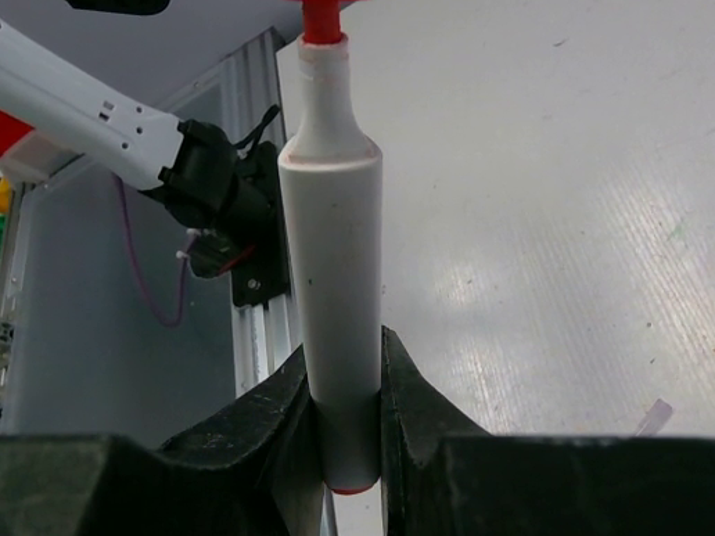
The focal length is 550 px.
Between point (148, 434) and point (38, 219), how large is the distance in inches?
19.56

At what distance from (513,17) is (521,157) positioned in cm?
16.5

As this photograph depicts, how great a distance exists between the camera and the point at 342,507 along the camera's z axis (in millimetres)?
452

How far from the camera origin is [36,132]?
843 millimetres

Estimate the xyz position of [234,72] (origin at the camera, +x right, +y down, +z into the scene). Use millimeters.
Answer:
(-167, -268, 751)

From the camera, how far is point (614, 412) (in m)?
0.371

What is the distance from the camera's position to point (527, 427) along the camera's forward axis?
398mm

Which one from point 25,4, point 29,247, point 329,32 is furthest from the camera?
point 29,247

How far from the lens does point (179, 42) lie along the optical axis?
740 millimetres

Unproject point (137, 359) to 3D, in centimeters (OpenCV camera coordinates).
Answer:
(-25.9, 10.8, 64.9)

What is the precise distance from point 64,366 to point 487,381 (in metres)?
0.572

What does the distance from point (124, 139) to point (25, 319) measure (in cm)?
49.4

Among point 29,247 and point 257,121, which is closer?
point 257,121

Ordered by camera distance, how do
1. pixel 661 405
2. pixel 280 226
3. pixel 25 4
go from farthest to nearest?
pixel 25 4 > pixel 280 226 > pixel 661 405

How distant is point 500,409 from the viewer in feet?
1.354

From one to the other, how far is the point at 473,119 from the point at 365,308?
0.470 m

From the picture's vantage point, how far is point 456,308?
462 mm

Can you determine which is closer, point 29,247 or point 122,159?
point 122,159

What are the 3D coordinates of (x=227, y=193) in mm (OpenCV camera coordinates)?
(-128, -74, 544)

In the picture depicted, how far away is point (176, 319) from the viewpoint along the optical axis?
2.093 feet

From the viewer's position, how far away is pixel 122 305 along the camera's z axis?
2.301 feet

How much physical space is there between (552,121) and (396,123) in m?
0.163
